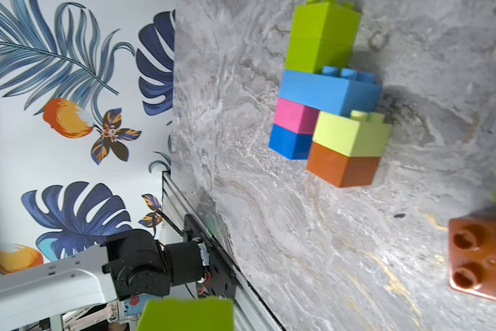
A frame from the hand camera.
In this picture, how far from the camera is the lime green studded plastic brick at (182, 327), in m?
The depth is 0.085 m.
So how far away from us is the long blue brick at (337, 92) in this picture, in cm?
16.0 cm or so.
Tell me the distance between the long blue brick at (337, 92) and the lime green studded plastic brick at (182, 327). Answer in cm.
It comes to 14.8 cm.
